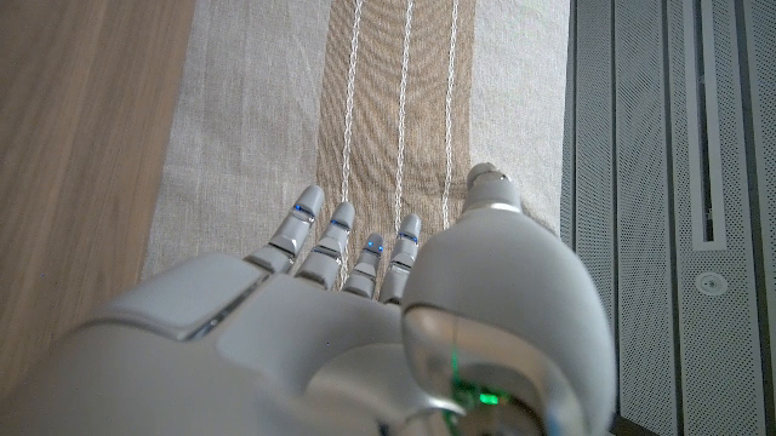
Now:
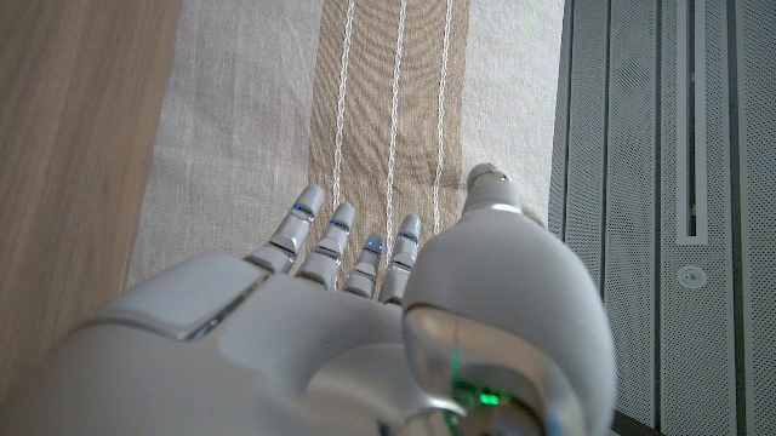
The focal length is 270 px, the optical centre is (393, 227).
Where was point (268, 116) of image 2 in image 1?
[276, 132]
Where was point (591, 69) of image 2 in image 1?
[596, 74]
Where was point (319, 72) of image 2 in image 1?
[326, 87]
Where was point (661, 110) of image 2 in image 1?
[671, 114]
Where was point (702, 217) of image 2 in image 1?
[719, 222]
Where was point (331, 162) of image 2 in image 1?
[340, 177]
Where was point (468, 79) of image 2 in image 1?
[475, 89]
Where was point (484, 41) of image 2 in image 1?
[490, 51]
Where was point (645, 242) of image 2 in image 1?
[660, 248]
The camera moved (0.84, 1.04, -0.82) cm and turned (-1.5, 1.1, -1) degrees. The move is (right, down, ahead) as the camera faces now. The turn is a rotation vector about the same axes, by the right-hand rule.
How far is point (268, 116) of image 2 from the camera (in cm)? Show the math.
Match in image 1: (276, 132)
Lens distortion: small, but non-square pixels can throw off triangulation
Depth by eye: about 48.3 cm
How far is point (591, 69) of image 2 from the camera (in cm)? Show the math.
Match in image 1: (596, 74)
Lens distortion: small, but non-square pixels can throw off triangulation
Depth by eye: about 129.8 cm
